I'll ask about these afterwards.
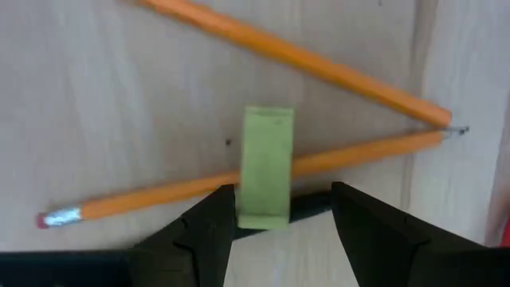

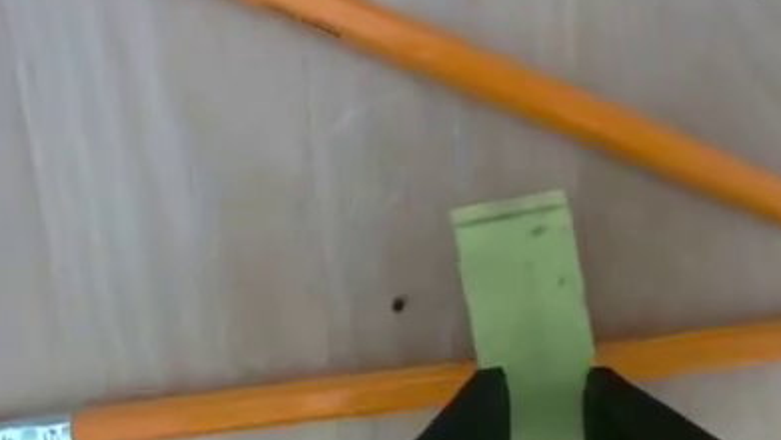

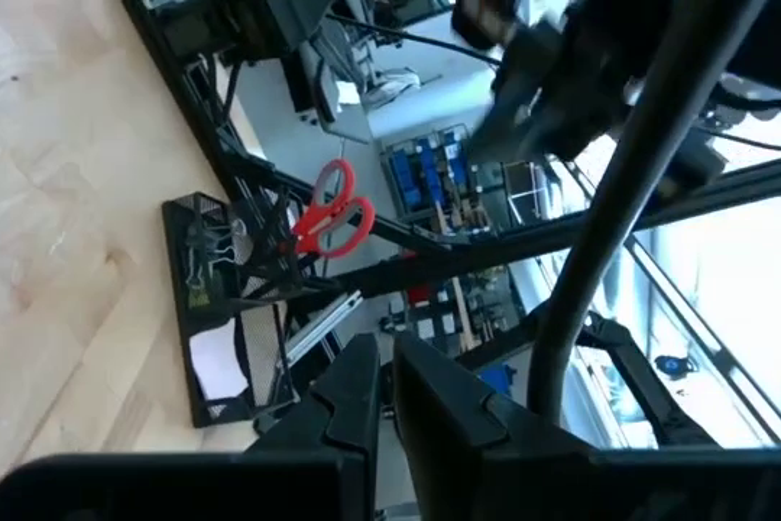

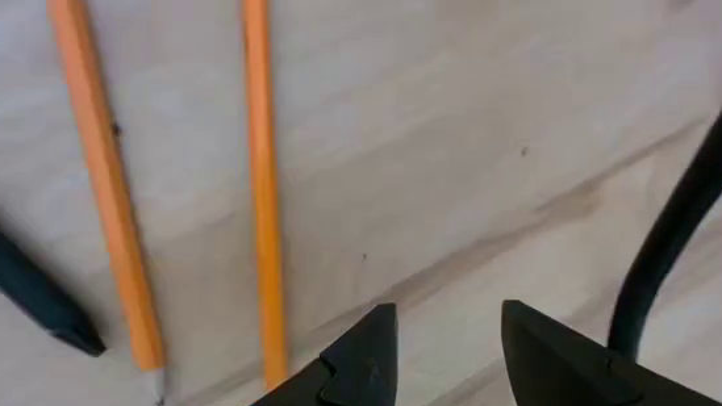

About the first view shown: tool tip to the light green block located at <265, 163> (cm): 1.5
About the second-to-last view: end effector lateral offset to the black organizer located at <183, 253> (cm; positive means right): -15.0
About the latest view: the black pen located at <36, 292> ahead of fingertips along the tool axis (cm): 0.9
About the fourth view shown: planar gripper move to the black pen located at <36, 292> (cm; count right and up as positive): [-11.4, 0.2]
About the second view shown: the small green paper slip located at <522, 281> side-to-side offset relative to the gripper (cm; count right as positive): -0.4
